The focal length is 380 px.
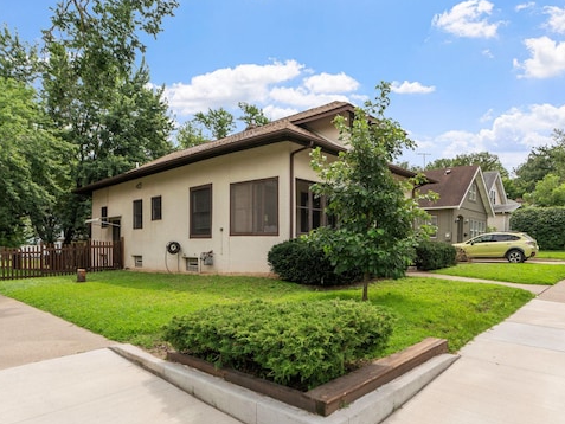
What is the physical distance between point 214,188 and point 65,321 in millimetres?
6037

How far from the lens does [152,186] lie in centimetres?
1494

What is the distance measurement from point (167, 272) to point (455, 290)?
30.7 feet

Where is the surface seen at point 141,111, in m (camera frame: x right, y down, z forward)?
(-7.84, -5.61, 22.03)

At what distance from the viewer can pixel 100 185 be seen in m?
17.4

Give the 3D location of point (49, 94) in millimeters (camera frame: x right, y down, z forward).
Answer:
(-11613, -5897, 19983)

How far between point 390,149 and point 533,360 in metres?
4.16

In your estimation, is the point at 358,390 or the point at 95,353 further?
the point at 95,353

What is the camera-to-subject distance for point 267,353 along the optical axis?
3.13m

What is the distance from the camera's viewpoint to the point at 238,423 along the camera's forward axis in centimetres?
311

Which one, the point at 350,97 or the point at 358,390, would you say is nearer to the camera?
the point at 358,390

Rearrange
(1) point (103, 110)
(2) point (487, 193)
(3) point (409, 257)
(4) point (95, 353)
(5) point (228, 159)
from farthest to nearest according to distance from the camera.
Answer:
(2) point (487, 193) > (1) point (103, 110) > (5) point (228, 159) > (3) point (409, 257) > (4) point (95, 353)

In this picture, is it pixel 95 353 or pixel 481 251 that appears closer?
pixel 95 353

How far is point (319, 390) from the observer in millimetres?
2960

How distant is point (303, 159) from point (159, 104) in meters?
15.2

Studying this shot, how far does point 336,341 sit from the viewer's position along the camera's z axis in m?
3.16

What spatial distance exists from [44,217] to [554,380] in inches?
864

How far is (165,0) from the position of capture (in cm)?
1077

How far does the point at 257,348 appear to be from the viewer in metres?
3.17

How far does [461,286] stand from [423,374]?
5.57 metres

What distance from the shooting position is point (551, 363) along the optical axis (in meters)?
4.17

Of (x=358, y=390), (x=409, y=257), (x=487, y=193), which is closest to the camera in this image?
(x=358, y=390)

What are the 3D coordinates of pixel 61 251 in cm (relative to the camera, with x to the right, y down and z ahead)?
(-801, 144, 1452)
